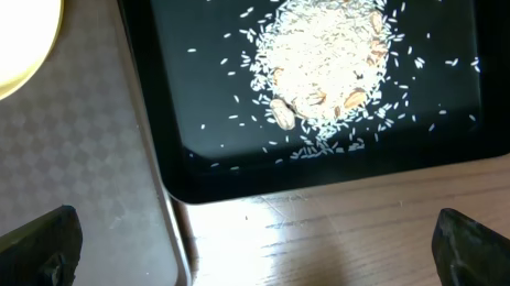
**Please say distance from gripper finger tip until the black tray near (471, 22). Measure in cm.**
27.3 centimeters

